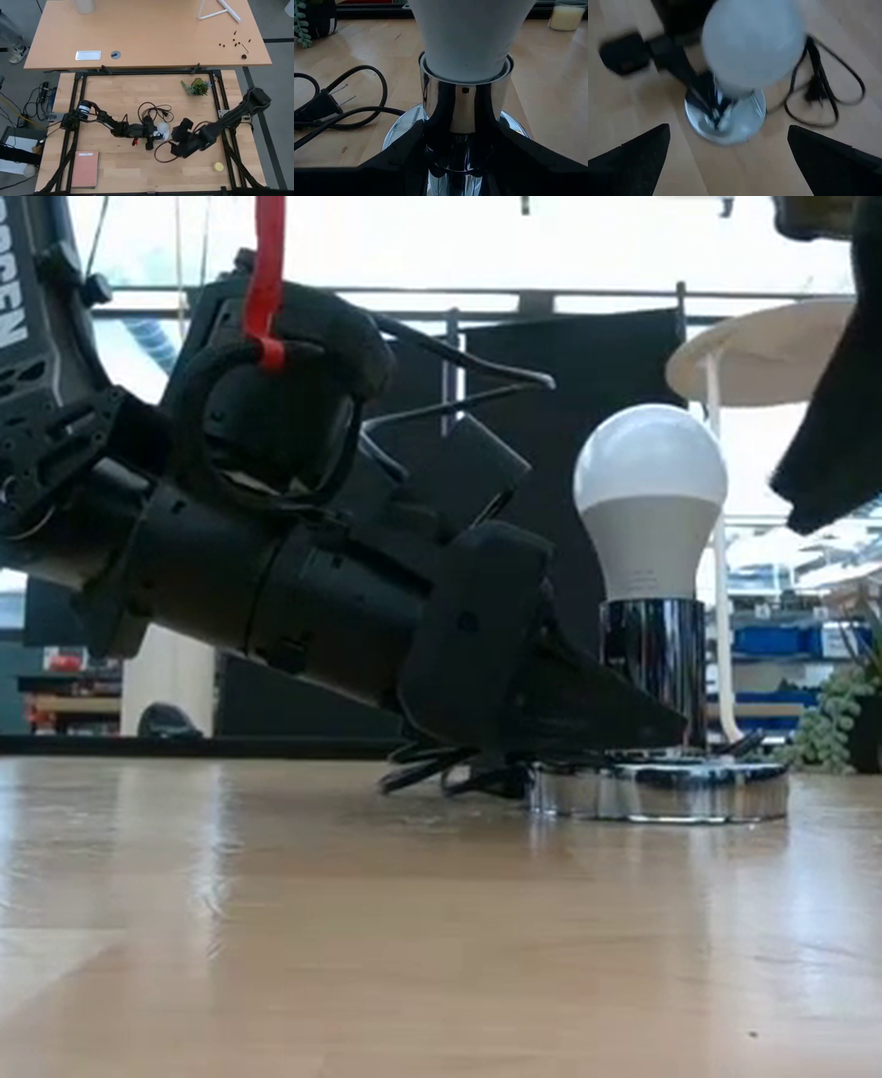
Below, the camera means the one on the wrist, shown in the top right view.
Input: How far must the end effector travel sideways and vertically to aim directly at the bulb at (x=751, y=44)?
Output: That's 10 millimetres to the right and 50 millimetres up.
Input: What's the camera depth reading for the bulb at (x=751, y=44)?
Output: Estimated at 92 millimetres.
